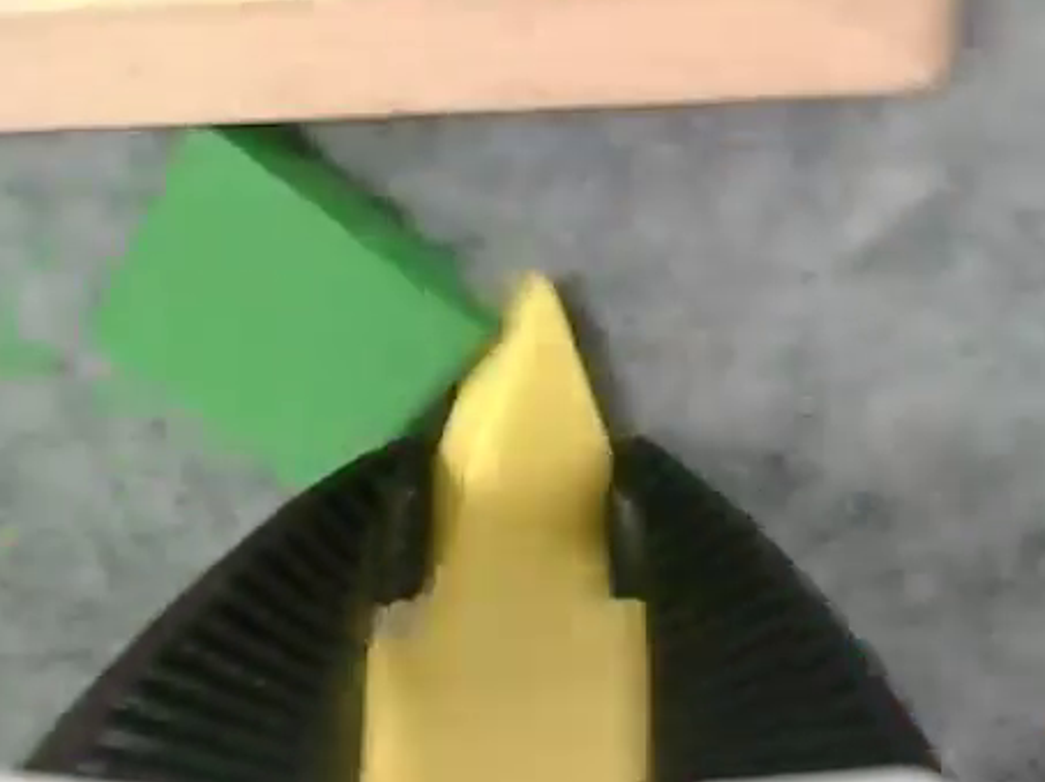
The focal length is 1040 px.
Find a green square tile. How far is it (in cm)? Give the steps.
Pixel: (271, 333)
Endpoints: (139, 226), (426, 402)
Apparent size = sqrt((426 - 139)^2 + (402 - 226)^2) = 337 px
Actual size ≈ 3.7 cm
Depth = focal length * actual size / apparent size = 1040 * 3.7 / 337 = 11.4 cm
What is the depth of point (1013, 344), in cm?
11.1
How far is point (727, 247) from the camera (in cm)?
11.2
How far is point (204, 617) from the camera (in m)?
0.092
